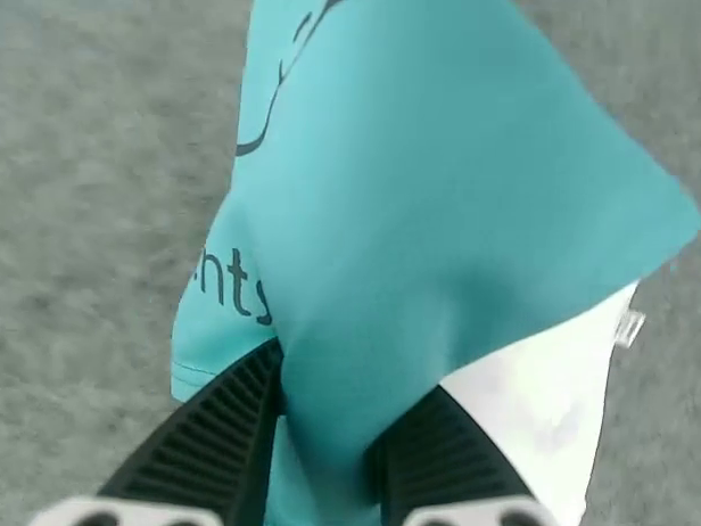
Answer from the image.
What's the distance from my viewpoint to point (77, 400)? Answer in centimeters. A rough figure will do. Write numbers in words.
Twenty-seven centimetres
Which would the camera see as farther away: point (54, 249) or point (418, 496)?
Point (54, 249)
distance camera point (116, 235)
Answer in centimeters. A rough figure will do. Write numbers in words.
Twenty-seven centimetres
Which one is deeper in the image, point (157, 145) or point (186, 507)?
Point (157, 145)
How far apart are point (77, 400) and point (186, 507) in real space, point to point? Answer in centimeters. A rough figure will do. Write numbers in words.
Twenty-two centimetres
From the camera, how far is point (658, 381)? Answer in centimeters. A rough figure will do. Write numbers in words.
Twenty-nine centimetres
